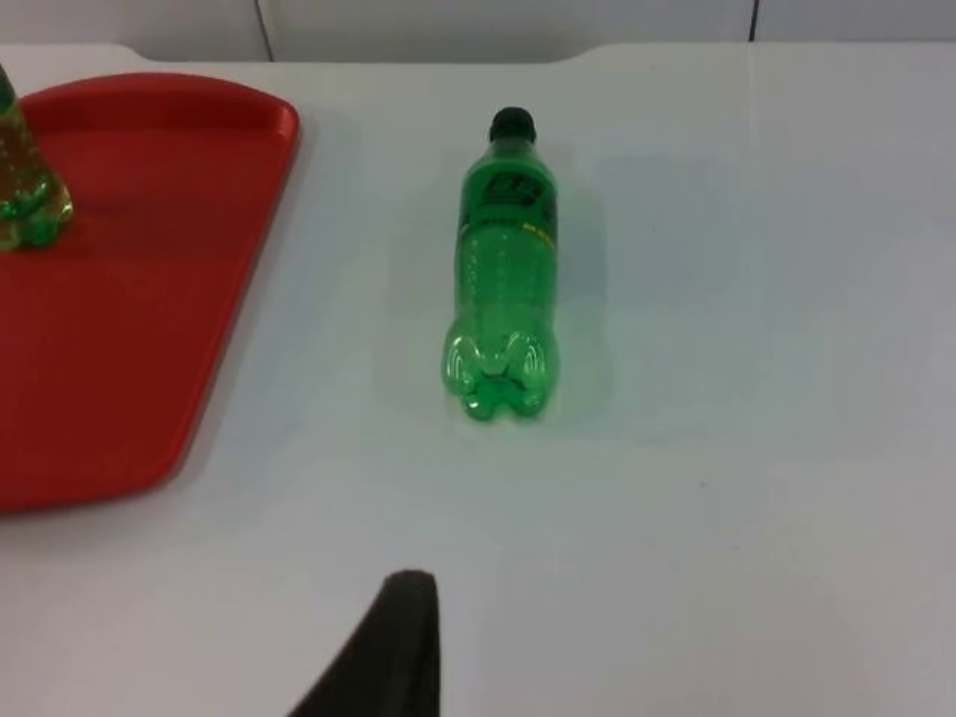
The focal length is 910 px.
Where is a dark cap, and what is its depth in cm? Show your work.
Pixel: (513, 123)
Endpoints: (492, 124), (534, 125)
Size in pixels = sqrt((534 - 492)^2 + (125 - 124)^2) = 42 px
Real size: about 2.7 cm
Depth = focal length * real size / size in pixels = 910 * 2.7 / 42 = 58.5 cm
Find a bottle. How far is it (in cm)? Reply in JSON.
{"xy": [499, 362], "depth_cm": 45.5}
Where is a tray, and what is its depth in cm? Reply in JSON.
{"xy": [171, 160], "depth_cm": 67.0}
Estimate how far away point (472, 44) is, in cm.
74.6
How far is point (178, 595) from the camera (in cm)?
43.9
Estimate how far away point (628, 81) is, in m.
0.694
